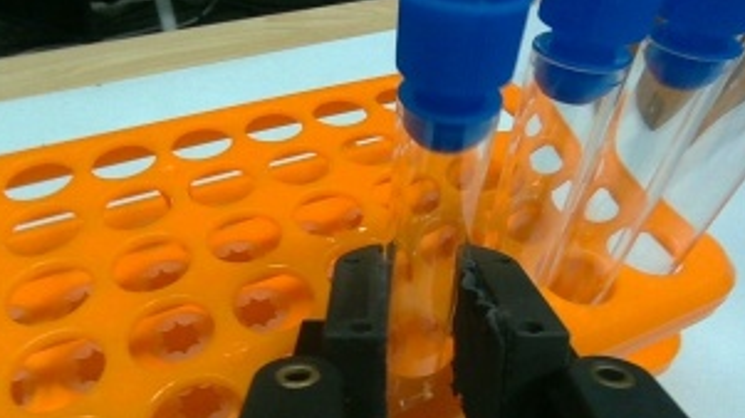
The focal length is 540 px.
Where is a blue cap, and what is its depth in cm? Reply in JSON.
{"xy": [464, 13], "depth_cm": 5.1}
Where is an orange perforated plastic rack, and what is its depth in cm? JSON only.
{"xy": [85, 275], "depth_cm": 12.6}
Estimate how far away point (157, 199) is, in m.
0.146
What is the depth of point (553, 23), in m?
0.064
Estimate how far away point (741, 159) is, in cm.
10.9
